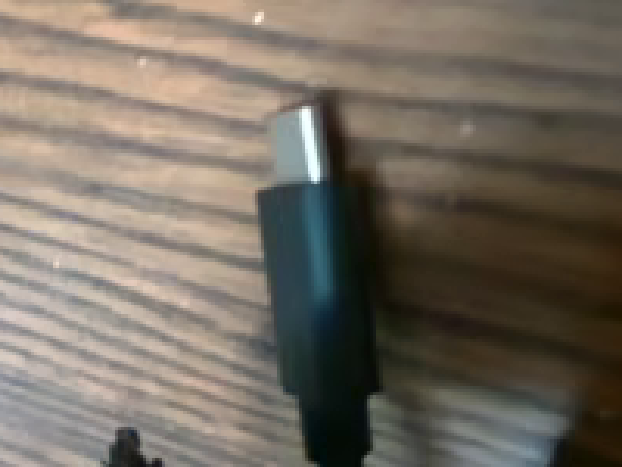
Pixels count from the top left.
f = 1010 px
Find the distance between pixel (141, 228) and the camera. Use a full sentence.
The z-distance from the camera to pixel (141, 228) is 11.8 cm.
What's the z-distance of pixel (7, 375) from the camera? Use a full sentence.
The camera sees pixel (7, 375) at a depth of 14.5 cm.
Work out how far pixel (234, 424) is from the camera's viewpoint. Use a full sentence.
The z-distance from the camera to pixel (234, 424) is 12.1 cm.
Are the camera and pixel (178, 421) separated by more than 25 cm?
no
